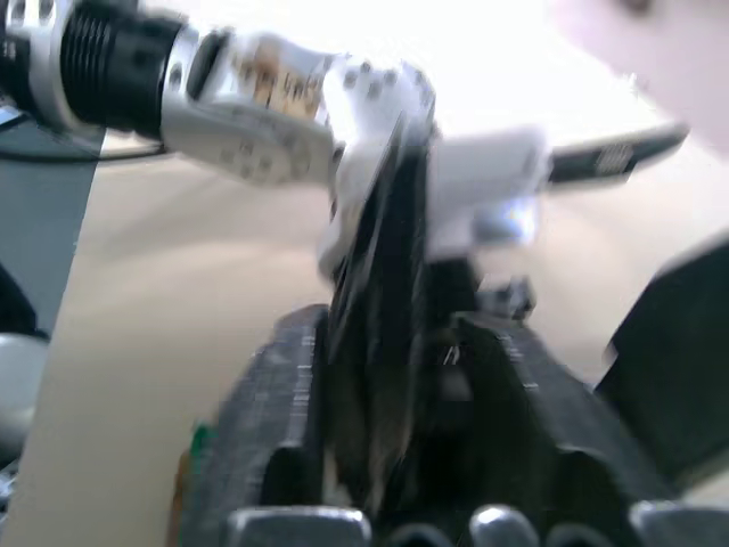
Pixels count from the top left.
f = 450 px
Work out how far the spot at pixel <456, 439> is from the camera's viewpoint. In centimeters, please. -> 8
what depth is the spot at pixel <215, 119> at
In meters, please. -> 0.18
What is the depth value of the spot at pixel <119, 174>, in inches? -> 11
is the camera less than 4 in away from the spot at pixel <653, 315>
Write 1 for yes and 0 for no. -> 1
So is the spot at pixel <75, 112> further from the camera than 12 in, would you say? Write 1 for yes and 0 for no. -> 0
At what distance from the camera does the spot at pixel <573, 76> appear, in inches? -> 14
